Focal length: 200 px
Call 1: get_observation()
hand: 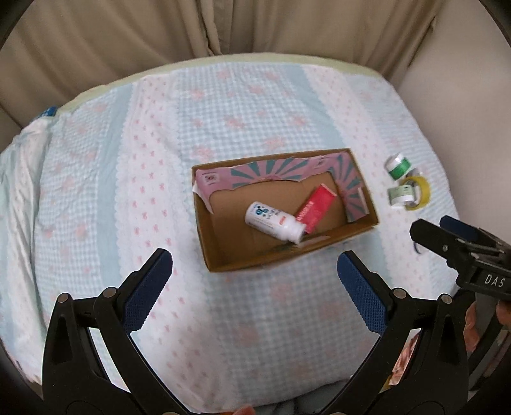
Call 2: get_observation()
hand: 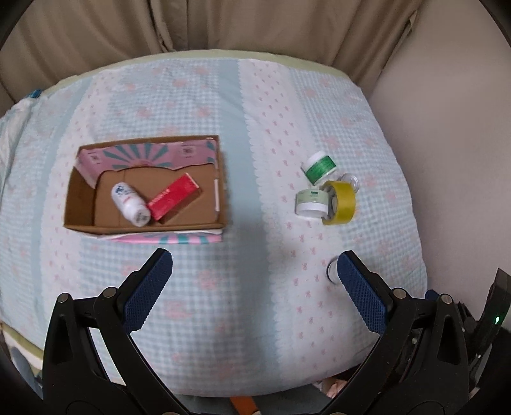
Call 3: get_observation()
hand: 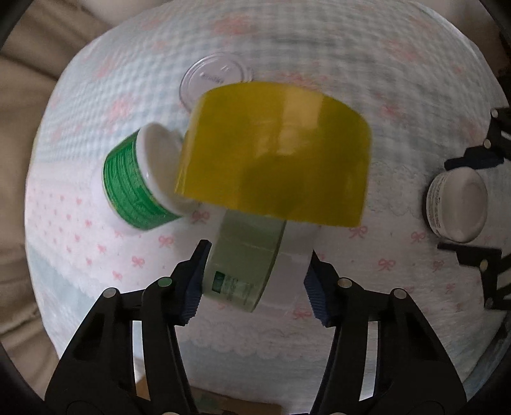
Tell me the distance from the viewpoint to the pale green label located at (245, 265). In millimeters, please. approximately 88 millimetres
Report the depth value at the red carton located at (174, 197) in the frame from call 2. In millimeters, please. approximately 347 millimetres
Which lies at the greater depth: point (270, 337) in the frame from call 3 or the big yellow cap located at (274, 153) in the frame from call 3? point (270, 337) in the frame from call 3
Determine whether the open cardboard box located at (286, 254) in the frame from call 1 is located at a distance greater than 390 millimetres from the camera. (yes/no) no
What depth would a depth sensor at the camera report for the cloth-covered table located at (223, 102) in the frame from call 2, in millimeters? approximately 496 millimetres
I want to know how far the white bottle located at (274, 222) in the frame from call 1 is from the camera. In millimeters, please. approximately 335 millimetres
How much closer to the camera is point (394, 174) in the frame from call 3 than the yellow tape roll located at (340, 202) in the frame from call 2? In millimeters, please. 229 millimetres
